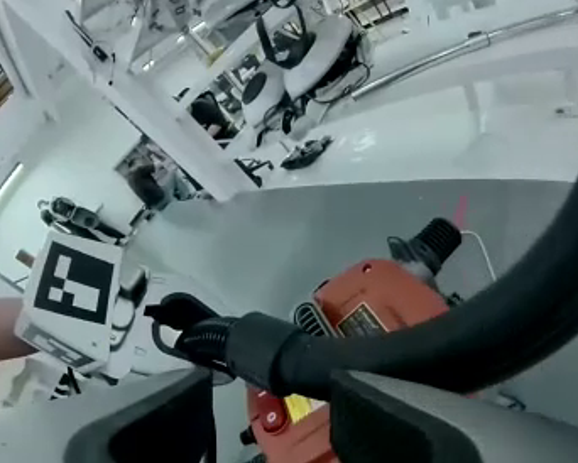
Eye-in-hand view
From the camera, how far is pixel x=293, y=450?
Around 8.0 inches.

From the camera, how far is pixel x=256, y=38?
Around 30.1 inches.

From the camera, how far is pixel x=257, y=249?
Around 49.6 inches.

